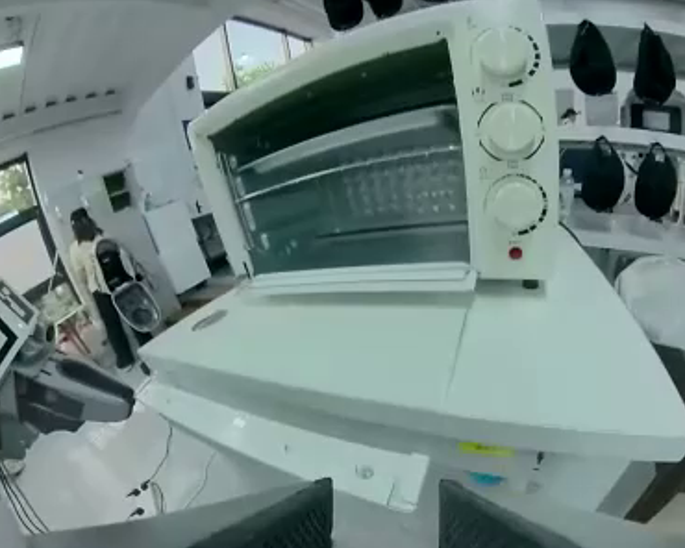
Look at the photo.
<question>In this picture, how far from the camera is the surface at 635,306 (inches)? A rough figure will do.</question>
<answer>Looks like 12 in.</answer>
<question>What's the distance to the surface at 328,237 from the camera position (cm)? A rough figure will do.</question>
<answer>Somewhere near 55 cm.</answer>
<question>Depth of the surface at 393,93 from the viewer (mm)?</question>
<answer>It's roughly 289 mm from the lens.</answer>
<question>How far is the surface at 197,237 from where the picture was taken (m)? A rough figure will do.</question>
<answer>Somewhere near 3.52 m.</answer>
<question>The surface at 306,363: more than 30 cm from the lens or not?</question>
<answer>no</answer>
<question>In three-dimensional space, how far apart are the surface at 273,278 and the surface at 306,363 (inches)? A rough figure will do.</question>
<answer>roughly 8 in</answer>
